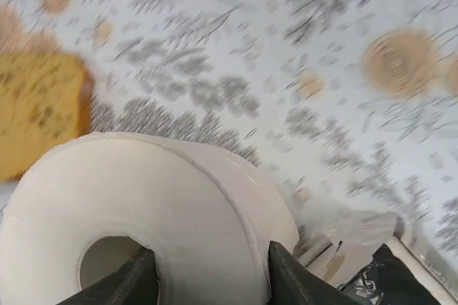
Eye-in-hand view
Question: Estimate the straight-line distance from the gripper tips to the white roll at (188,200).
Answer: 3.1 cm

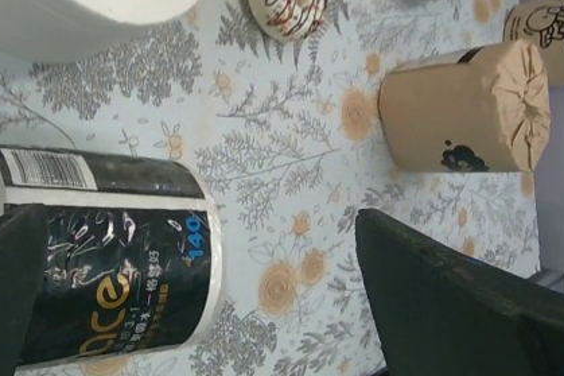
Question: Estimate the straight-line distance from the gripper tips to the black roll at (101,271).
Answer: 8.0 cm

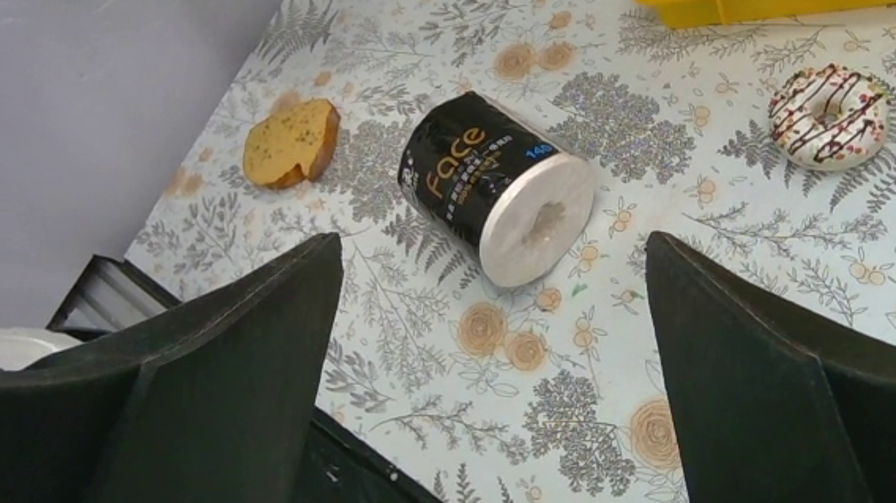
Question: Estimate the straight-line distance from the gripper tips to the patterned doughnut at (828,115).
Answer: 31.6 cm

